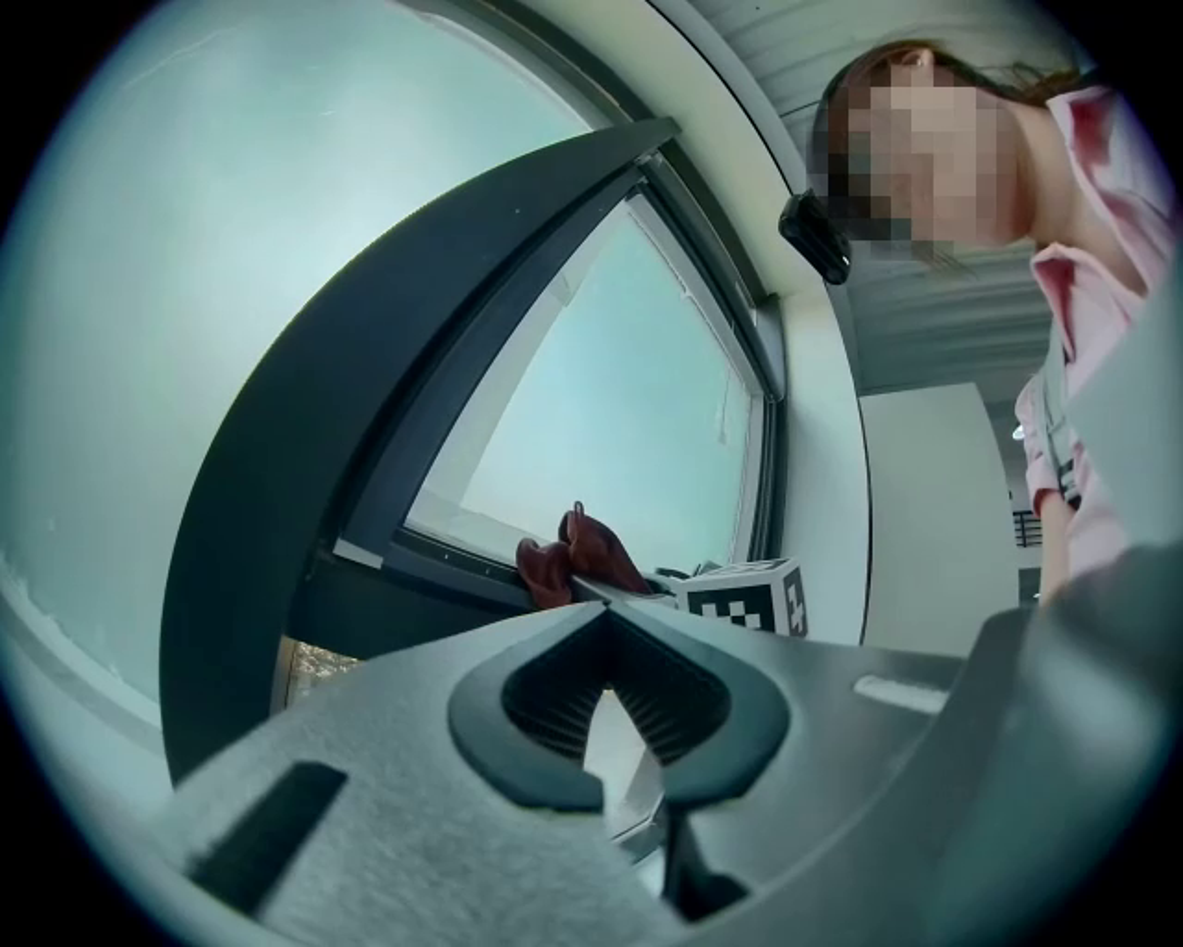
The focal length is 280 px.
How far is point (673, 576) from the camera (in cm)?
45.8
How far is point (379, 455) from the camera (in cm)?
15.7
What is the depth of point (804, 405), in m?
0.86
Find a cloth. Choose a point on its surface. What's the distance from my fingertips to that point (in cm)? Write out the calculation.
Where the fingertips would meet: pixel (615, 595), depth ~ 11.0 cm
Cloth: pixel (588, 550), depth ~ 25.5 cm
Ahead = object depth - fingertip depth = 25.5 - 11.0 = 14.5 cm
Right of the fingertips ~ -1.5 cm
Down from the fingertips ~ 2.4 cm
Straight-line distance = sqrt(ahead**2 + right**2 + down**2) = sqrt(14.5**2 + (-1.5)**2 + 2.4**2) = 14.8 cm
